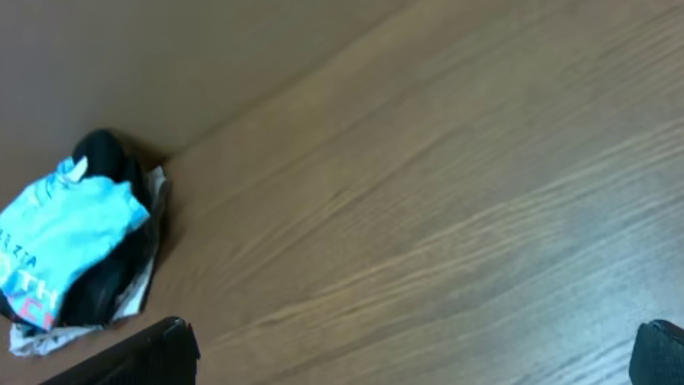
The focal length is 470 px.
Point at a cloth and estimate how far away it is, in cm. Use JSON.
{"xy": [31, 342], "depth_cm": 73.6}
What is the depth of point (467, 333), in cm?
44.9
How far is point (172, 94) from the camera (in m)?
0.739
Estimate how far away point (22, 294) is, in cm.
64.7
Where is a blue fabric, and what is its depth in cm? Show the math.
Position in the image: (60, 229)
Edge pixels: (4, 292), (104, 178)
Size in pixels = √((104 − 4)² + (292 − 178)²) = 152 px
Physical size ≈ 20.2 cm
Distance from the camera = focal length × physical size / size in pixels = 470 × 20.2 / 152 = 62.5 cm
